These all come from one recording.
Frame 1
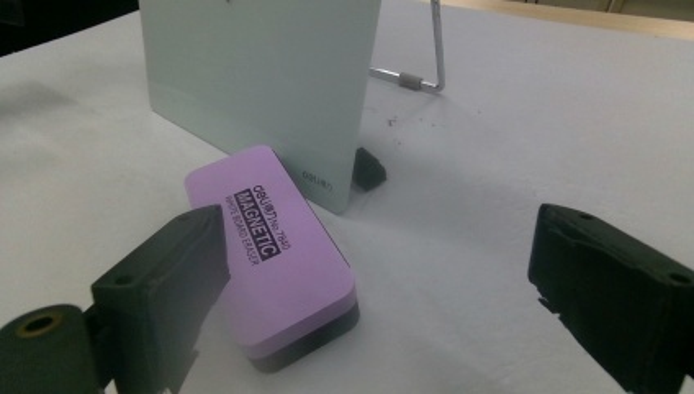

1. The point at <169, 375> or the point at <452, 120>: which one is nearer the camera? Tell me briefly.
The point at <169, 375>, by the look of it.
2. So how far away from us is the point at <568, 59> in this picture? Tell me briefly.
Roughly 12 in from the viewpoint.
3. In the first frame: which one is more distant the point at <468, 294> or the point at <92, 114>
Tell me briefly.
My answer is the point at <92, 114>.
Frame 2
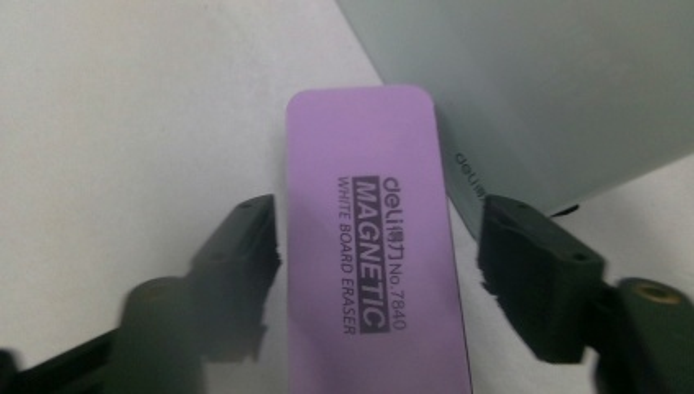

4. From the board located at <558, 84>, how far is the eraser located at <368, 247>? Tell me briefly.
3 in
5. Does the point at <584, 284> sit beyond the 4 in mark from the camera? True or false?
false
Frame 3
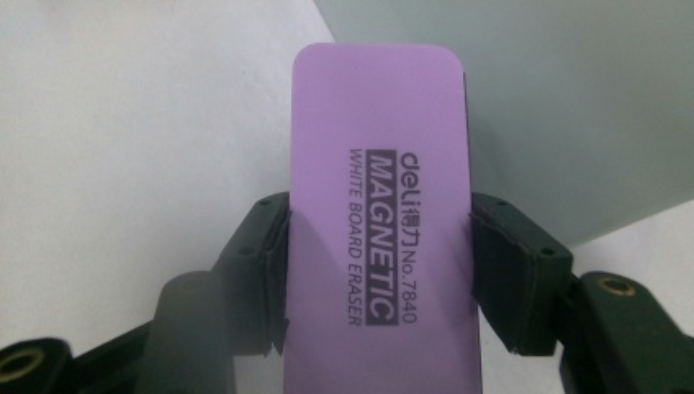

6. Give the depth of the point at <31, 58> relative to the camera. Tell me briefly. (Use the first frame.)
Roughly 16 in.
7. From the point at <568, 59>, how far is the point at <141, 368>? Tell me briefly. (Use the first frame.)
About 14 in.
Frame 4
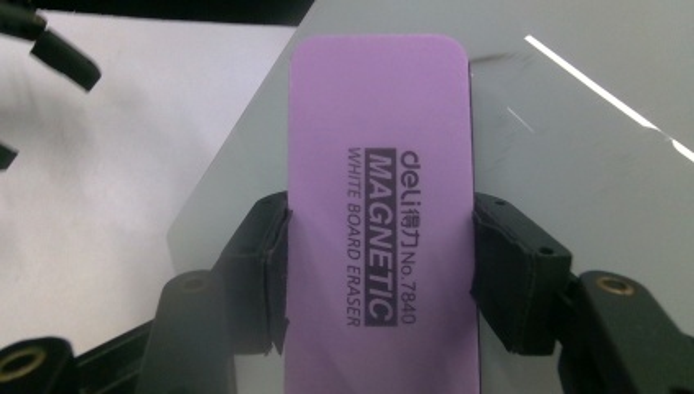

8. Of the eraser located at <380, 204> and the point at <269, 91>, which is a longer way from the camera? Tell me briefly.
The point at <269, 91> is the more distant one.
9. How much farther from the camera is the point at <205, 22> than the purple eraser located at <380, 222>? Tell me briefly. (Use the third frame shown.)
5 in more distance.
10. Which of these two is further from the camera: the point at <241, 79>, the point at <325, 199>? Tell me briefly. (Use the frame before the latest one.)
Probably the point at <241, 79>.
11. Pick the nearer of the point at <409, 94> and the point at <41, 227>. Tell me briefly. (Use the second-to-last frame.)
The point at <409, 94>.
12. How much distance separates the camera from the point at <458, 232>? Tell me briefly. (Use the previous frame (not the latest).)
Approximately 3 in.
